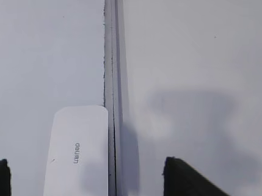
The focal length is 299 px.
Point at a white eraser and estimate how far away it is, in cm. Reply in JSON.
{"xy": [77, 165], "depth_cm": 29.0}
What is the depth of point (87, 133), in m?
0.312
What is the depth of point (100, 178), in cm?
28.0
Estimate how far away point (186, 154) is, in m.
0.327
